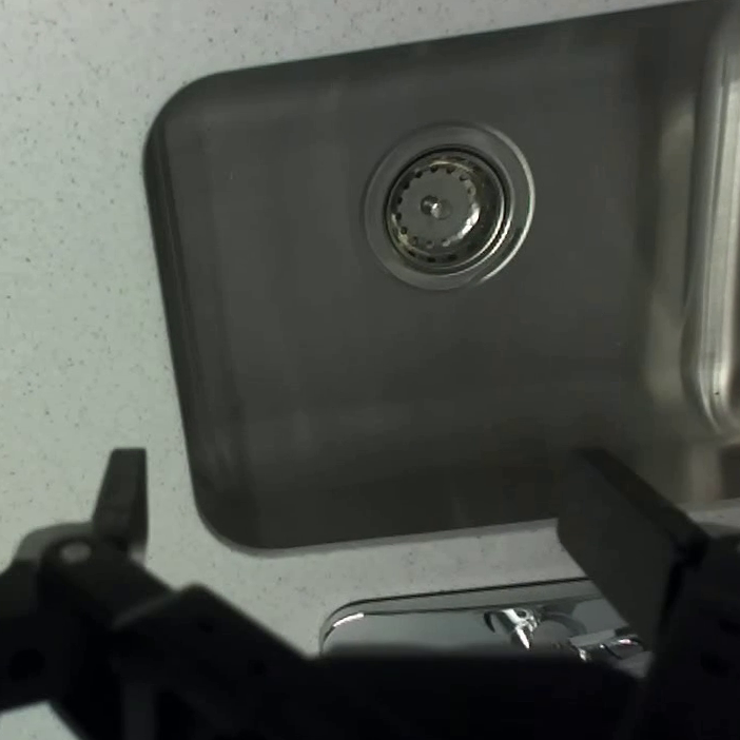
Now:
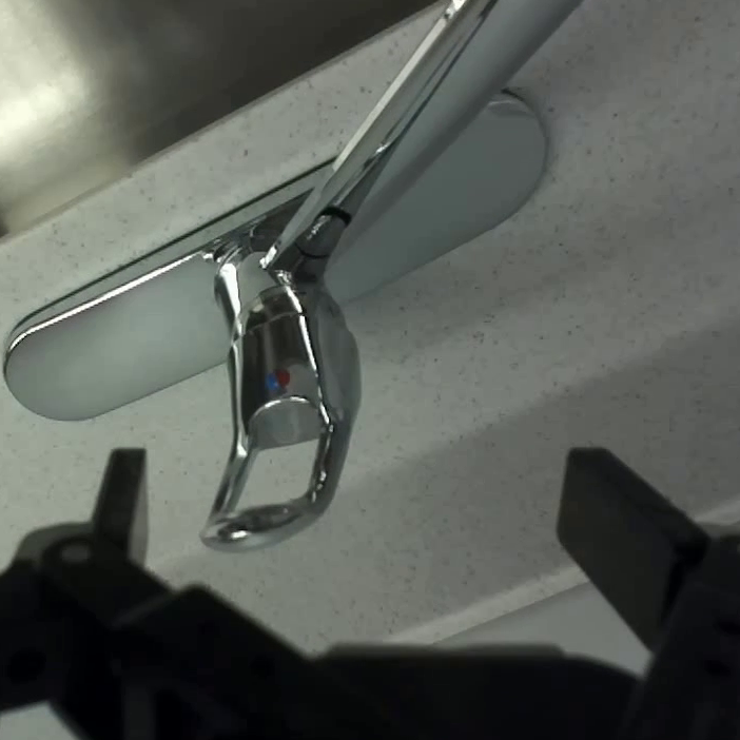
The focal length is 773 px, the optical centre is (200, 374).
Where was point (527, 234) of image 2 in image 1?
hidden
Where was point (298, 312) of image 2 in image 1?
hidden
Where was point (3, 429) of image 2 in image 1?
hidden
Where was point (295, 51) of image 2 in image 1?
[555, 455]
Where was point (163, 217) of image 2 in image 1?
[486, 570]
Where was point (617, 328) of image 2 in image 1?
out of view
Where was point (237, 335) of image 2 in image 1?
hidden
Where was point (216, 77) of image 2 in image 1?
[494, 453]
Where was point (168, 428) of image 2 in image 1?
hidden
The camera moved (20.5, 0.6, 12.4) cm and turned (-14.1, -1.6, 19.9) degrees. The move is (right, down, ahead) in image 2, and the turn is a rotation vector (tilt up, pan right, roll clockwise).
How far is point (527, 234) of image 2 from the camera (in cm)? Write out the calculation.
Same point in image 1: hidden, so can't triangulate
Depth by eye ~ 35.0 cm
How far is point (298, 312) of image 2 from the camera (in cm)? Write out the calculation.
Same point in image 1: hidden, so can't triangulate
Depth by eye ~ 27.8 cm
